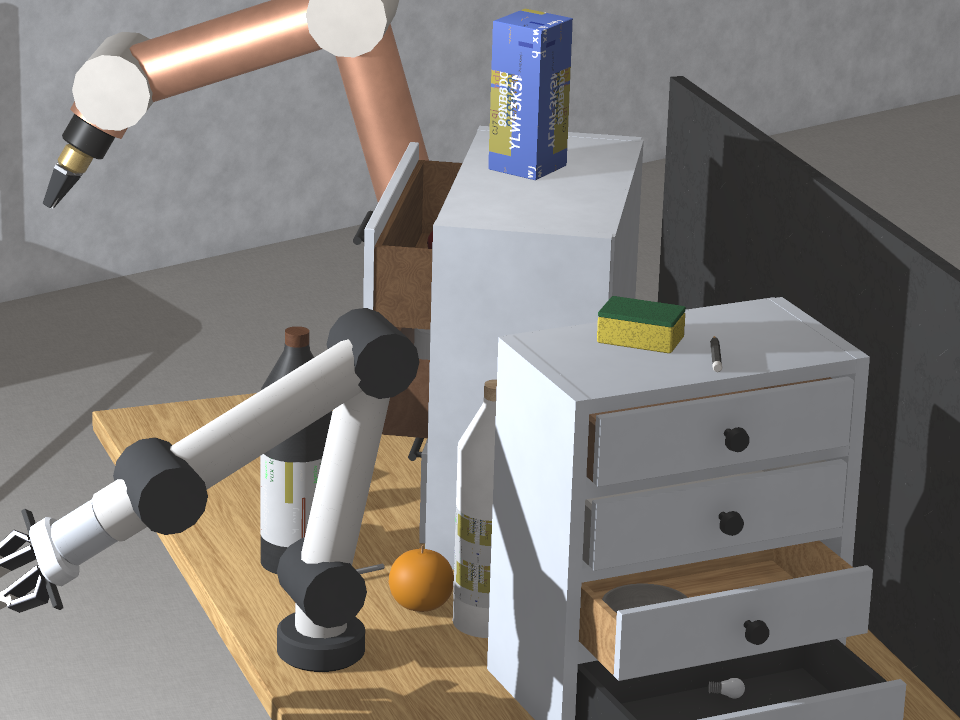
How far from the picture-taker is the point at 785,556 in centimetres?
356.4

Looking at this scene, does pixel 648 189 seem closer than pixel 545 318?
No

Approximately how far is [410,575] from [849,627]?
1.836 ft

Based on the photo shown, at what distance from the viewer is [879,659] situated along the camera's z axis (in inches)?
142.89

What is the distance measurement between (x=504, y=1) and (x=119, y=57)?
297.3cm

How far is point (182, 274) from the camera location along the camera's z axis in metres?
6.717

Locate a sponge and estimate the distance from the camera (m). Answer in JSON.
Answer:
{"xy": [641, 324], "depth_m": 3.387}

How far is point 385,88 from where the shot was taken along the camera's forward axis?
13.581 feet

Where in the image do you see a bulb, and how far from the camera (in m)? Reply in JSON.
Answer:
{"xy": [728, 687], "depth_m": 3.476}

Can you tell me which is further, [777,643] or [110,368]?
[110,368]

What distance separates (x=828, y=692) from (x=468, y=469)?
1.611 feet

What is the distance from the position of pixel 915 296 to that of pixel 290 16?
3.150 feet

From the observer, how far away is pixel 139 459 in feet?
10.847

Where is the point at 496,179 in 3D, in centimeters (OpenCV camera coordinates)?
(2.1, -22.6, 382.0)

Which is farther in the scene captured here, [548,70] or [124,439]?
[124,439]

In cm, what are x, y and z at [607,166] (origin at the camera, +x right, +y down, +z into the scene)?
(16.2, -24.6, 388.0)

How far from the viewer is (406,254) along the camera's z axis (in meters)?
3.703

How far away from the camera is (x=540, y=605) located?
3.411m

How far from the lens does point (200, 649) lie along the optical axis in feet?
16.689
